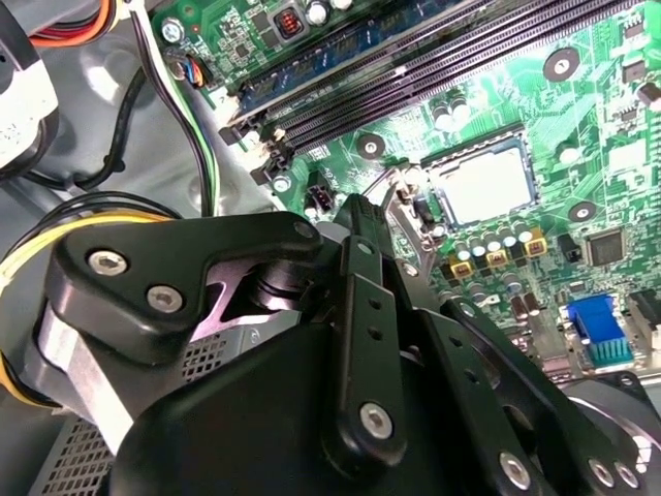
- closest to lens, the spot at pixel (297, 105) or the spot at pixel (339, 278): spot at pixel (339, 278)
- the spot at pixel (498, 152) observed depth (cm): 16.7
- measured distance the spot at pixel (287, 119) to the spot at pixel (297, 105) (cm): 0.7
